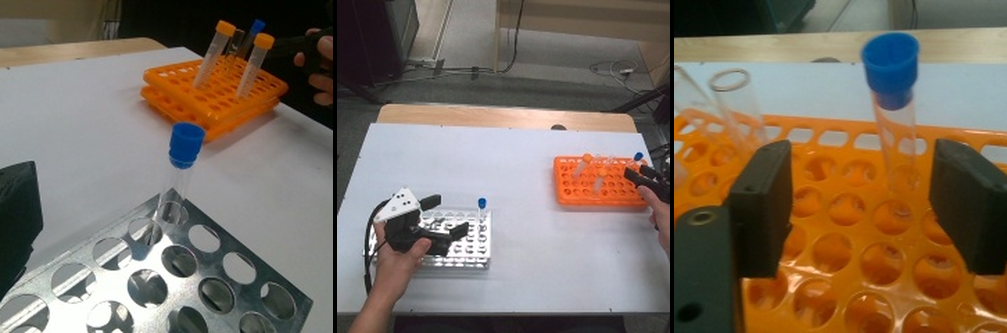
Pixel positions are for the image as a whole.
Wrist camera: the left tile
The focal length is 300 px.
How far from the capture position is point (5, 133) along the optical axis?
0.971ft

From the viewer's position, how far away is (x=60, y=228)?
23.3 centimetres

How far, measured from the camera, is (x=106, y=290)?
0.426ft

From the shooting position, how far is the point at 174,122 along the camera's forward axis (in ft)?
1.323

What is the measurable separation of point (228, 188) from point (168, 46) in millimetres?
1258

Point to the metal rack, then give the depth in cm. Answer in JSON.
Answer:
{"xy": [168, 276], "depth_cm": 14.4}

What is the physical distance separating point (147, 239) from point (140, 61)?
44.5 cm

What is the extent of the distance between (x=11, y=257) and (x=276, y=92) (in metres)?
0.473

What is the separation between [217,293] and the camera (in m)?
0.145

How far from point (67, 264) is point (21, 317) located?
28 mm

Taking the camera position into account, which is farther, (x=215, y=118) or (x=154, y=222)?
(x=215, y=118)

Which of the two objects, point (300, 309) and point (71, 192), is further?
point (71, 192)

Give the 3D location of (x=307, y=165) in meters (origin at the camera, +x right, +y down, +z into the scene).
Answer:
(0.192, -0.001, 0.417)

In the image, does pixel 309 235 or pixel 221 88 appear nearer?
pixel 309 235

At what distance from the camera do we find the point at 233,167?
367 millimetres

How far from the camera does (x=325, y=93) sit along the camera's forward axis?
0.442 meters

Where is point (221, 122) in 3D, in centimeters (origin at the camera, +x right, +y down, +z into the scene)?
(6.4, -5.1, 35.7)

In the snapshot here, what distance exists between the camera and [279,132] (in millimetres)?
474
